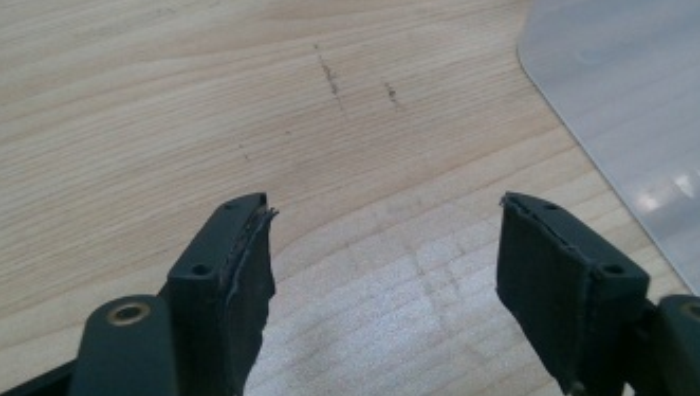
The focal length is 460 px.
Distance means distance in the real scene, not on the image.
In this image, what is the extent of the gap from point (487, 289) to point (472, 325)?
0.02m

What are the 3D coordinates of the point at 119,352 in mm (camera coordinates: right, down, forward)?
(-30, 20, 59)

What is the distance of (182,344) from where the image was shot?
73 mm

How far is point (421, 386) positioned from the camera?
20.0cm

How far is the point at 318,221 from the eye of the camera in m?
0.24

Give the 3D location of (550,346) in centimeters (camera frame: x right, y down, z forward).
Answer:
(3.9, 2.8, 8.9)

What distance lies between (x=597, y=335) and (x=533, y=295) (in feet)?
0.06

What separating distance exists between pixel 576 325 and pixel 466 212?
148mm

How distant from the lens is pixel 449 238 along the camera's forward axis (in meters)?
0.22

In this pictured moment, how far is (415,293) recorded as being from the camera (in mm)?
214

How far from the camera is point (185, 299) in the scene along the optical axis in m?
0.07

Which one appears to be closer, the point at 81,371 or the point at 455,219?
the point at 81,371

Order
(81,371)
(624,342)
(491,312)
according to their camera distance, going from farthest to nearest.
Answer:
1. (491,312)
2. (624,342)
3. (81,371)

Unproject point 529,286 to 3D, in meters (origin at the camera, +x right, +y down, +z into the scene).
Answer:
(0.037, 0.018, 0.095)

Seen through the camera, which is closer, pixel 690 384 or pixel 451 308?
pixel 690 384

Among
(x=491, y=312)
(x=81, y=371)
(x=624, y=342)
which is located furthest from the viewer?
(x=491, y=312)

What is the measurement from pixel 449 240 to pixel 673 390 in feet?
0.52

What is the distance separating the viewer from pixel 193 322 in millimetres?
72

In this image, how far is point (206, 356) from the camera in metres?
0.07

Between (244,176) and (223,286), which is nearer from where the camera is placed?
(223,286)

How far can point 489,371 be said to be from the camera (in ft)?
0.64

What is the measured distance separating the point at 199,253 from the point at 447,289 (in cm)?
15.4
